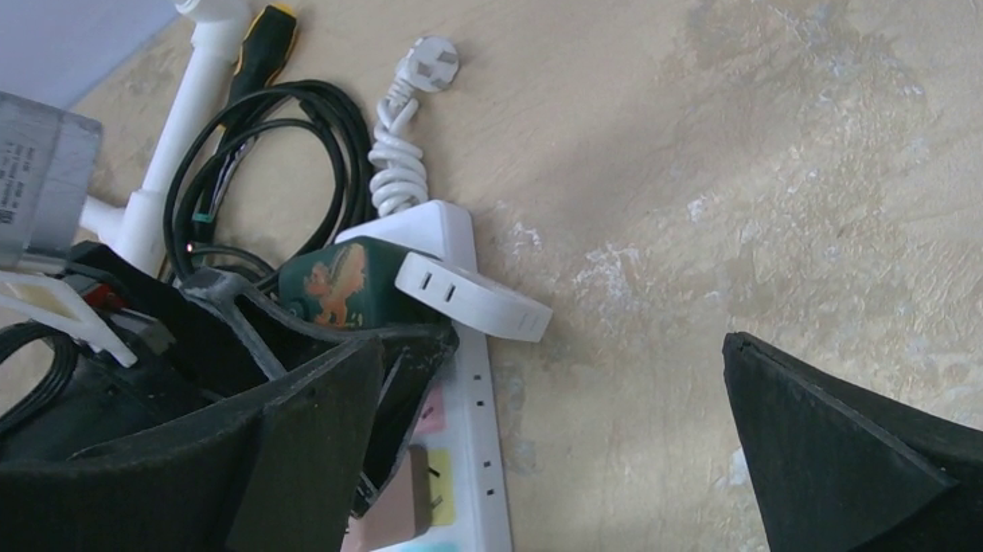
| fingertip-to-white adapter near 444,286 distance | 98 millimeters. |
